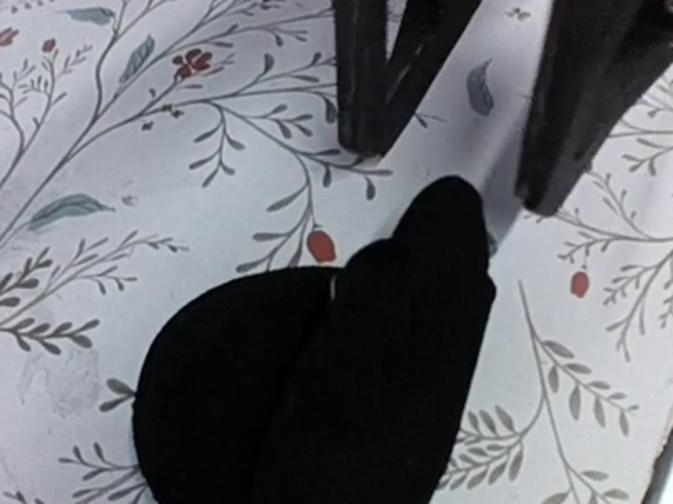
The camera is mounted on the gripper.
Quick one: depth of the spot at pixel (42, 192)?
15.7 cm.
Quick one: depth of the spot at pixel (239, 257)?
14.5 cm.
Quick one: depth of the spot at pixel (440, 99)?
18.1 cm.
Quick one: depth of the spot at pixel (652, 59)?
12.2 cm.
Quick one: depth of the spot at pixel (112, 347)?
13.0 cm.
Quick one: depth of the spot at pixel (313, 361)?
12.3 cm.
